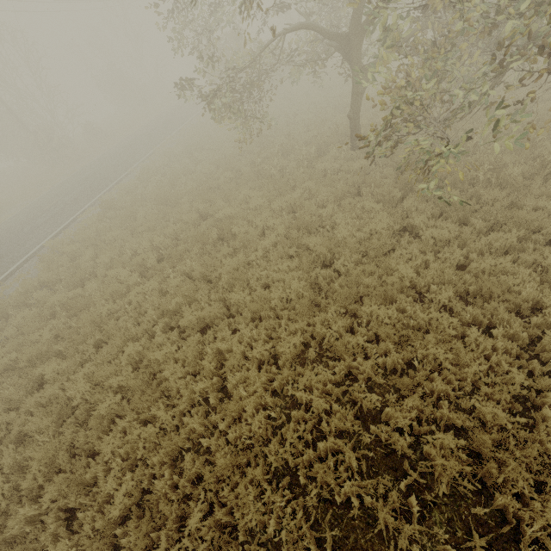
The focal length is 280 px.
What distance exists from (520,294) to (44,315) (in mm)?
12690

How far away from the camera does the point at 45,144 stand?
23.6 m

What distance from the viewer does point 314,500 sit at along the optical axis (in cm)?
399

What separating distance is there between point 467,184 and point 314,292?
5458 millimetres

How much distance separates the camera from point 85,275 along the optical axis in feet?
33.0

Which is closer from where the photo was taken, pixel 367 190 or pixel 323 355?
pixel 323 355

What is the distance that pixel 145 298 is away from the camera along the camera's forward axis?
820cm

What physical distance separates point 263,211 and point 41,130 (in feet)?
88.9

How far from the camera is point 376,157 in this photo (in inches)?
408

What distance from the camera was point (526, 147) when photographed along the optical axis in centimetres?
522

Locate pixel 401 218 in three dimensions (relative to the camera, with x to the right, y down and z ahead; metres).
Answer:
(3.35, -1.52, 7.33)

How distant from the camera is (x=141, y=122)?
3148 centimetres

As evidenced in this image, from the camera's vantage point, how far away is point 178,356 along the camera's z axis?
629cm

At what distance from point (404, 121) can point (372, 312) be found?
4.83m

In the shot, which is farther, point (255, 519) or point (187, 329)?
point (187, 329)

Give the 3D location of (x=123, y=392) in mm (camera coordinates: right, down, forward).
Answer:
(-3208, 2463, 5816)

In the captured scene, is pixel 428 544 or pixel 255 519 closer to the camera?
pixel 428 544

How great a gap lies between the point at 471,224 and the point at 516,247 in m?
1.13

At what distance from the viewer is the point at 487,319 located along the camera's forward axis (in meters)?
5.15

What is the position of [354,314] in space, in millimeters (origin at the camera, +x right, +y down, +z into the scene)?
(1769, 880, 6188)

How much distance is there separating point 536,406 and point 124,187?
17.7m

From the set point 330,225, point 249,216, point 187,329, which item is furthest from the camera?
point 249,216

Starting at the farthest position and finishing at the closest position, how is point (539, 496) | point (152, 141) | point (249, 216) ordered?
point (152, 141)
point (249, 216)
point (539, 496)
